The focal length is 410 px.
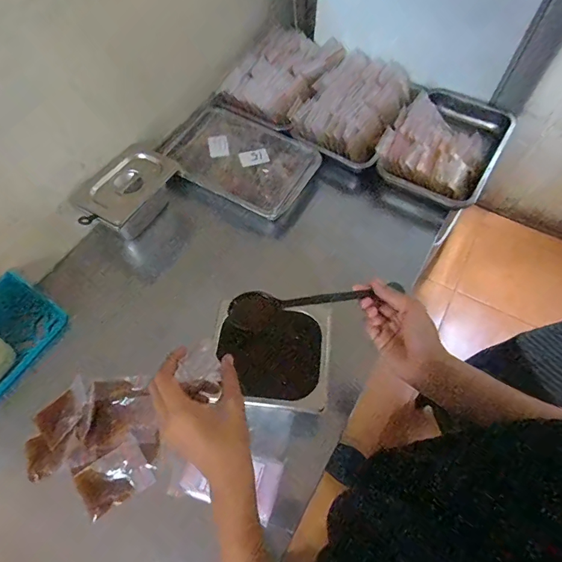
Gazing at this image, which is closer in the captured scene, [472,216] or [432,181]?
[432,181]

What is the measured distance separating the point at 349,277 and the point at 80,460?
59.5cm

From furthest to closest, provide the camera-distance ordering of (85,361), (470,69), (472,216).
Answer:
(472,216) → (470,69) → (85,361)

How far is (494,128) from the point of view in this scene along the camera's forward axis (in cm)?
91.6

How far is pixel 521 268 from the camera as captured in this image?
1.712 m

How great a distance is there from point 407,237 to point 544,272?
1.147m

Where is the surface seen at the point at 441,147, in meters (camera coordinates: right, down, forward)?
(0.315, -0.263, 0.797)

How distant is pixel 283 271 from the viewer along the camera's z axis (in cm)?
88.6

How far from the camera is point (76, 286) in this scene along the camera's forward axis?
75.0 centimetres

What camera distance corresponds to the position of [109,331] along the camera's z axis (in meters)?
0.784

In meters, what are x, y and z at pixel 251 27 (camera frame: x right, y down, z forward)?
(-0.067, -0.569, 0.910)

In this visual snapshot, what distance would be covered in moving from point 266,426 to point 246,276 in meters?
0.338

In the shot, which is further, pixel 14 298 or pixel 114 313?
pixel 114 313

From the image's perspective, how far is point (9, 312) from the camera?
66.7 cm

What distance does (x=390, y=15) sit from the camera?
3.304 ft

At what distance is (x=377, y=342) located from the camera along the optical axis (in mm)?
496

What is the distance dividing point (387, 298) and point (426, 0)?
812 mm

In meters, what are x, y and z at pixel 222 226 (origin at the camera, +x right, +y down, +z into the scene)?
(-0.123, -0.115, 0.854)

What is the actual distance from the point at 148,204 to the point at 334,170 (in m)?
0.408

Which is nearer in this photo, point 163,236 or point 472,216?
point 163,236

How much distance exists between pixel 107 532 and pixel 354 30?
1234 mm

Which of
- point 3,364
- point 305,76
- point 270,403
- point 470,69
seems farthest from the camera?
point 470,69

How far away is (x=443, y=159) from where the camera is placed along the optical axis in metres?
0.792
